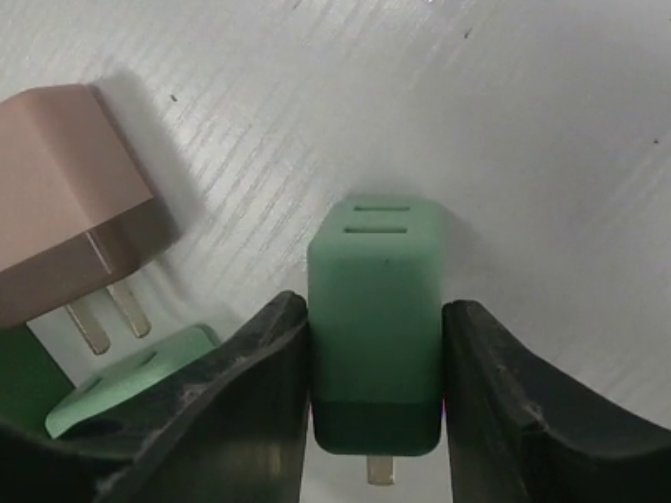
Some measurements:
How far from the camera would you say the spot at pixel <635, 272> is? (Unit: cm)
15.8

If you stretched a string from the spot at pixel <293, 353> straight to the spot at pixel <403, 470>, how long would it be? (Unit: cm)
8.6

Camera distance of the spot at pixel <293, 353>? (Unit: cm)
11.8

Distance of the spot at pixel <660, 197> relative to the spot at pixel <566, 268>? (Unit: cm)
2.8

